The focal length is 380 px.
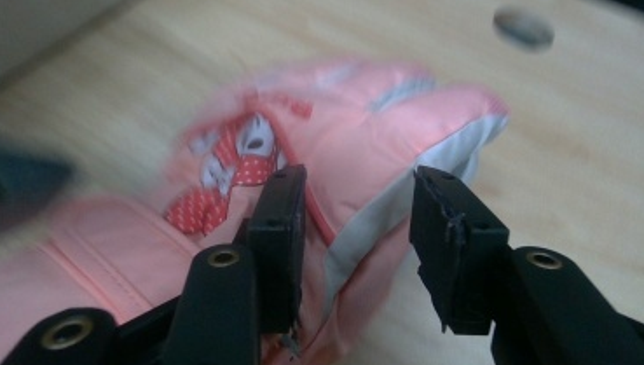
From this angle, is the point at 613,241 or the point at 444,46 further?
the point at 444,46

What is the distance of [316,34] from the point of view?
0.889 ft

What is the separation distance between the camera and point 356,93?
0.119 metres

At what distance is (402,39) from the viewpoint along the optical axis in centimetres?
27.8

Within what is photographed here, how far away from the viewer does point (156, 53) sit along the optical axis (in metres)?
0.244

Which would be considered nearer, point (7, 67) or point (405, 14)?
point (7, 67)

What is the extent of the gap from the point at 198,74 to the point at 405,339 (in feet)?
0.635

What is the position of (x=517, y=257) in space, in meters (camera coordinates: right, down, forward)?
(0.036, 0.014, 0.069)

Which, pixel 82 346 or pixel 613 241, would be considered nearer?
pixel 82 346

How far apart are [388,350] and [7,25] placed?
0.254m

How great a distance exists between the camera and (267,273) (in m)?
0.071

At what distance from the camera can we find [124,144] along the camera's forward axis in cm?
20.6

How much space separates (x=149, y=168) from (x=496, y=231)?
0.180 m

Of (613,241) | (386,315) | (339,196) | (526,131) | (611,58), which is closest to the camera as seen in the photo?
(339,196)

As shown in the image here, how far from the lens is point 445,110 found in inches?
4.41

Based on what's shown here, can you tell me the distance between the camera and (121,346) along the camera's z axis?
2.30 inches

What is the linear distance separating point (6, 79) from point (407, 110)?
23.4 centimetres

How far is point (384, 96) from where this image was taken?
4.69 inches

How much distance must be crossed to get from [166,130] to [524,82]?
24.2 cm

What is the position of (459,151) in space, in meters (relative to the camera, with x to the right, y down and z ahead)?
(0.041, -0.009, 0.112)

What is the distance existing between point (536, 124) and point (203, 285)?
0.825 feet

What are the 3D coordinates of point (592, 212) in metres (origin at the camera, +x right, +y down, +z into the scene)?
(0.155, 0.017, 0.216)

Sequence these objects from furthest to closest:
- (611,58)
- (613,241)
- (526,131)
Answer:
(611,58)
(526,131)
(613,241)
